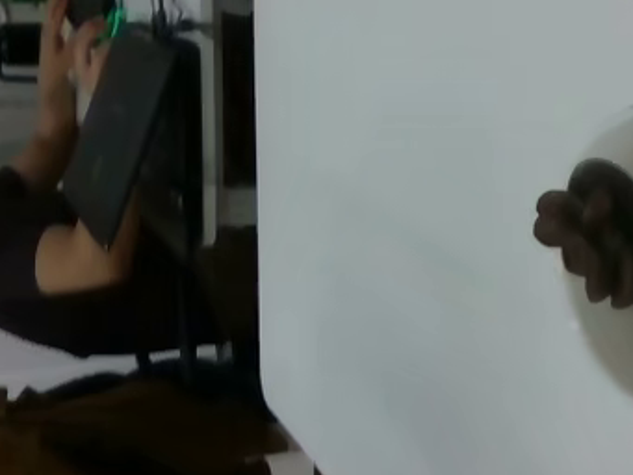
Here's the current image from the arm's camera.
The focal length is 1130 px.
Distance, the person at (4, 243) to the spot at (30, 80)?
=> 0.7 meters
The spot at (457, 43) is how far from the spot at (524, 423)?
=> 0.2 meters
How much further from the lens than the spot at (310, 394) is the person at (4, 243)?
=> 1.1 meters
